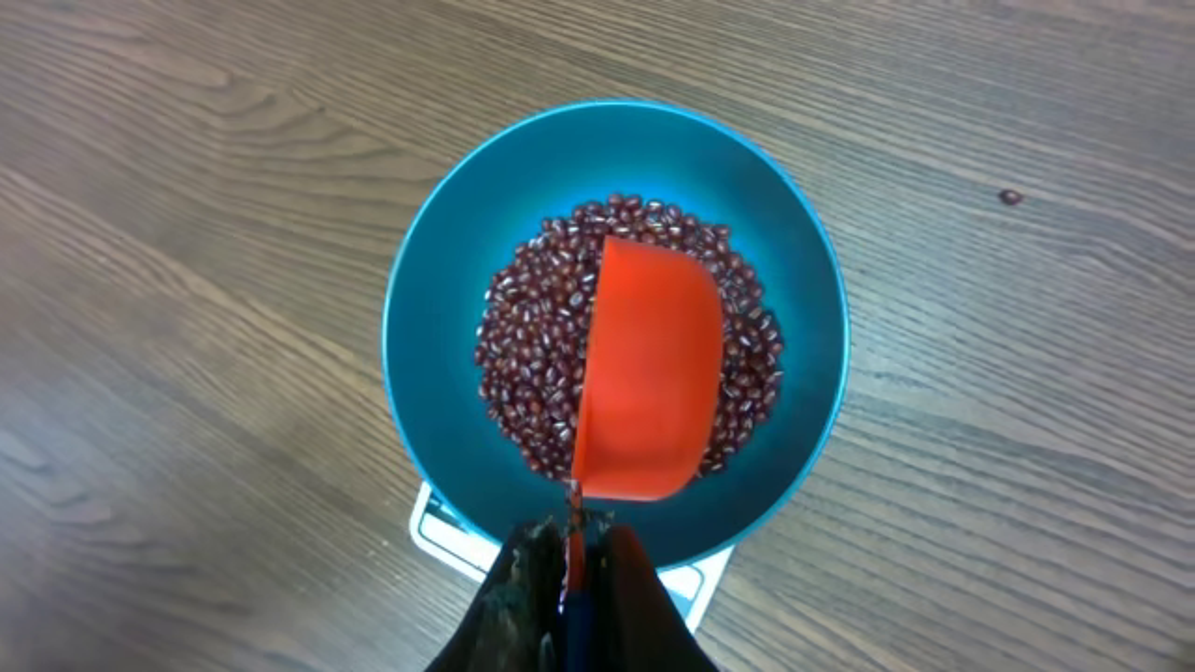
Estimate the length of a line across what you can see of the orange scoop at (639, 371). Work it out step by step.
True size ≈ 2.7 cm
Opposite edges: (587, 365), (718, 381)
Apparent size = sqrt((718 - 587)^2 + (381 - 365)^2) = 132 px
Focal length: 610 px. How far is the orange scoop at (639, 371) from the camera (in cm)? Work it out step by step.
Depth = focal length * true size / apparent size = 610 * 2.7 / 132 = 12.5 cm
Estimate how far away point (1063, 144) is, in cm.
27.1
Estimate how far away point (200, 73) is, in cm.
39.1
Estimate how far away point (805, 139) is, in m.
0.298
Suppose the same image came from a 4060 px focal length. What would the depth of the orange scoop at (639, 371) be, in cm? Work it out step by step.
Depth = focal length * true size / apparent size = 4060 * 2.7 / 132 = 83.0 cm
